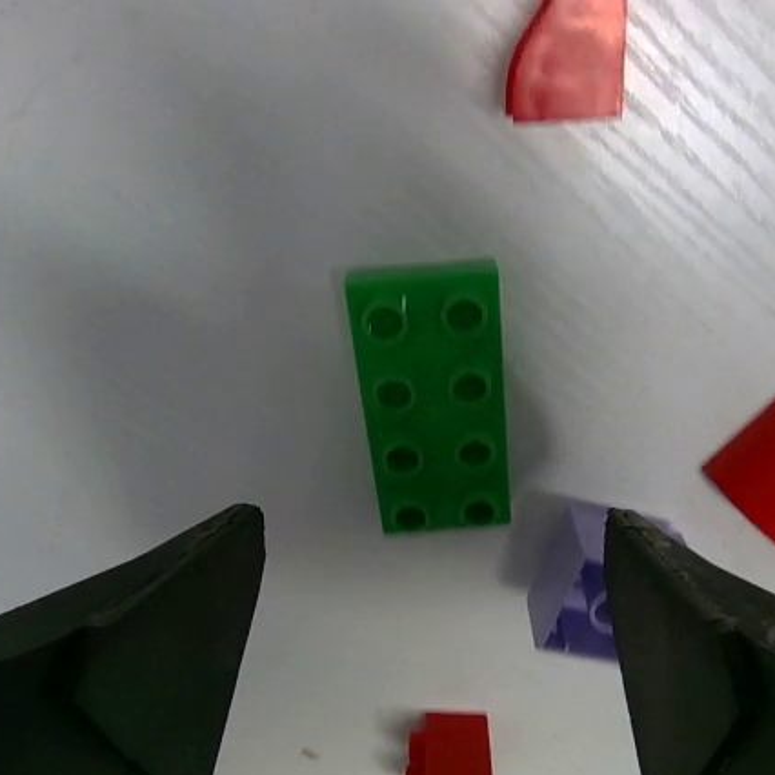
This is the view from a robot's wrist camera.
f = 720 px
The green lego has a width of 0.030 m.
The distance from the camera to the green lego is 0.148 m.
